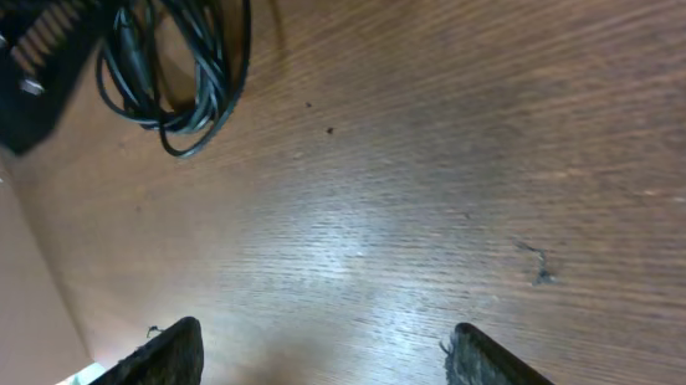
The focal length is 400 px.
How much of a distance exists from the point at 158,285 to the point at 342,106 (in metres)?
0.295

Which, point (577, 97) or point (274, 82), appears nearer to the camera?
point (577, 97)

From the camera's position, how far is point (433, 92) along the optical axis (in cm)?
13.2

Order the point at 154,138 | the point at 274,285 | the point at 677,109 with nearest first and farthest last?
the point at 677,109 < the point at 274,285 < the point at 154,138

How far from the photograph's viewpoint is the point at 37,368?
0.716 m

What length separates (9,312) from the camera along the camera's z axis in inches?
27.50

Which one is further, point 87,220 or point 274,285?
point 87,220

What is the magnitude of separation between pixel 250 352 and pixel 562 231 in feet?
0.766

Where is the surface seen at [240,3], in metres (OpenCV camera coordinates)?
(-0.045, -0.083, 0.175)

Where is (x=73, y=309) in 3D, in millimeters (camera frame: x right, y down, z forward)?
(-495, 216, 719)

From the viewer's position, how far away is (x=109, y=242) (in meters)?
0.425

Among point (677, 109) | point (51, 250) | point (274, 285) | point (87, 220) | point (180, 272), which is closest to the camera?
point (677, 109)

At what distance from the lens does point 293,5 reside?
0.514 ft

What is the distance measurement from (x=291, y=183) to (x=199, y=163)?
83mm

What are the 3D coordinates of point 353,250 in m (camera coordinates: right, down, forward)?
(0.005, 0.026, 0.181)

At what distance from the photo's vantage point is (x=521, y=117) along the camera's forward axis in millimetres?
117

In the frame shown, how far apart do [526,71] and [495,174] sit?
1.25 inches

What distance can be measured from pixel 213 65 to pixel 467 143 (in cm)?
12.4

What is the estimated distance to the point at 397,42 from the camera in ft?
0.440

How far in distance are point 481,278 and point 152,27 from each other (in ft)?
0.721

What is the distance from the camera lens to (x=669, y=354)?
113mm

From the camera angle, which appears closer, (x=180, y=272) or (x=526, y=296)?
(x=526, y=296)

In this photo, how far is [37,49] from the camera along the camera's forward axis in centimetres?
15.3
